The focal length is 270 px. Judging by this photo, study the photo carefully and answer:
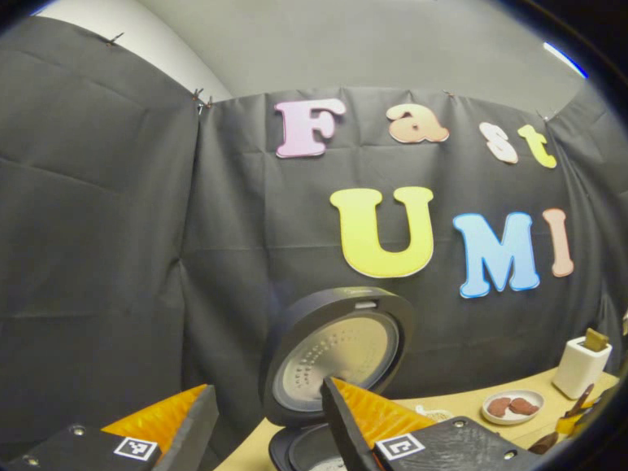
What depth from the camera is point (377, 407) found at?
0.350ft

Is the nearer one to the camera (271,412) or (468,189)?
(271,412)

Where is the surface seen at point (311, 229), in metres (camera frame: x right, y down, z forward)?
(-0.006, -0.021, 0.846)

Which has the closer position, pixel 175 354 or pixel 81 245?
pixel 81 245

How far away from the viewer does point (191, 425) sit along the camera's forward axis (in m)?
0.08

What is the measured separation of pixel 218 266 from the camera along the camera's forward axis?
83.8 centimetres

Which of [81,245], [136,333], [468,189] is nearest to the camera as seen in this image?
[81,245]

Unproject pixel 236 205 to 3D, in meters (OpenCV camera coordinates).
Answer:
(-0.279, -0.127, 0.908)

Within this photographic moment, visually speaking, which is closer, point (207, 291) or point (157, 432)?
point (157, 432)

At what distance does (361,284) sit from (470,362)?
503 millimetres

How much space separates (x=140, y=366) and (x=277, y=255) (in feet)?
1.94

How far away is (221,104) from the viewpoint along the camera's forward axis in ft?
3.52

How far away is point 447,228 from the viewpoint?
2.589 ft

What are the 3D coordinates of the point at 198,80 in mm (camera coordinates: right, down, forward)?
(-1048, -1809, 1996)

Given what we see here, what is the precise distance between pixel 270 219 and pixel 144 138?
1.835ft

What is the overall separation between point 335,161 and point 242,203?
380 mm

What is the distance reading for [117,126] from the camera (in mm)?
577

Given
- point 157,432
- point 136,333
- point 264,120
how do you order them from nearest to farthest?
point 157,432, point 136,333, point 264,120

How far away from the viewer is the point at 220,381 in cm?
73.5

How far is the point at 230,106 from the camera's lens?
1063mm

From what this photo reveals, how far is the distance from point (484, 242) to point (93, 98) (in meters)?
1.35

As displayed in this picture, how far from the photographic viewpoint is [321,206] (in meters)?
0.86

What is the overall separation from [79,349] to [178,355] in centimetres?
37.9
